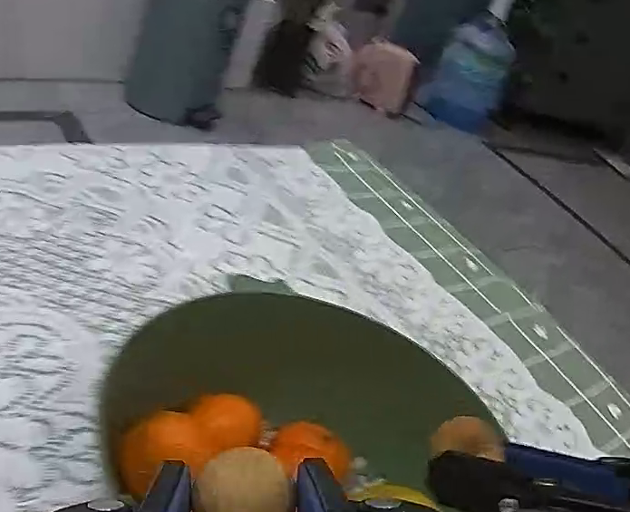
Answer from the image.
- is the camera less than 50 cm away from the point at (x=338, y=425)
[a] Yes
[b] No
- [a] Yes
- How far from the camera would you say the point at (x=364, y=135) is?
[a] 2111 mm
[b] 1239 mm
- [a] 2111 mm
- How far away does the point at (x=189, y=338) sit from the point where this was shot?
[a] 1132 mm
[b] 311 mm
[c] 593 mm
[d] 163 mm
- [b] 311 mm
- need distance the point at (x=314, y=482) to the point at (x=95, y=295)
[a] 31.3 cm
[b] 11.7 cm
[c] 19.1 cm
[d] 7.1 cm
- [a] 31.3 cm
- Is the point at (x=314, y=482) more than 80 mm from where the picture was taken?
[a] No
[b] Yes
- [b] Yes
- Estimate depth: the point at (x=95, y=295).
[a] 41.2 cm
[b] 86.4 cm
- [a] 41.2 cm
